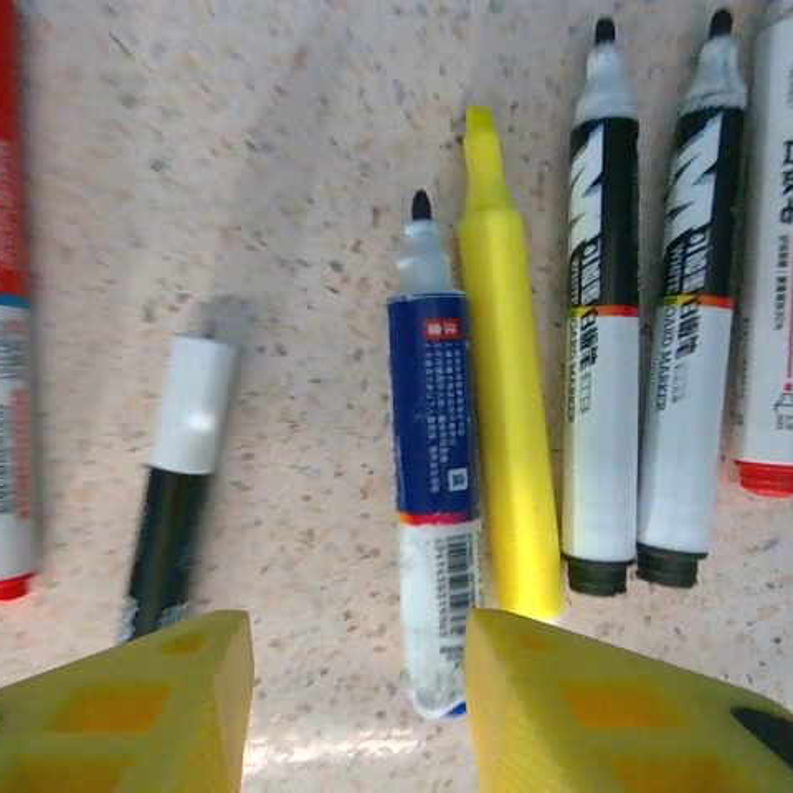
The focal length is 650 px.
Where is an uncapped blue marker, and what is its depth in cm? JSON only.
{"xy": [435, 479], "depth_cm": 14.1}
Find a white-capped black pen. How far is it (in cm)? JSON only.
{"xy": [174, 496], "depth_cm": 14.7}
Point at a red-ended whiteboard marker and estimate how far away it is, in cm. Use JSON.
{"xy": [785, 248], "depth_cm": 14.2}
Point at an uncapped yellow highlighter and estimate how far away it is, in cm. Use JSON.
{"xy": [509, 380], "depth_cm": 14.4}
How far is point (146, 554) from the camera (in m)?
0.148
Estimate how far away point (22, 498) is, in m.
0.153
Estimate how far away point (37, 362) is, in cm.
16.2
